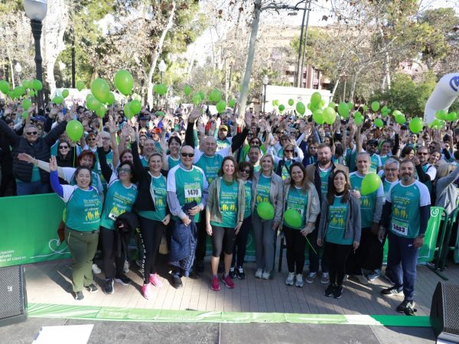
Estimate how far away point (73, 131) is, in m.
5.352
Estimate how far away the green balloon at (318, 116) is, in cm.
710.5
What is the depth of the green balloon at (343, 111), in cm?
847.3
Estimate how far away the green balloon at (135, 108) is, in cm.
700.4
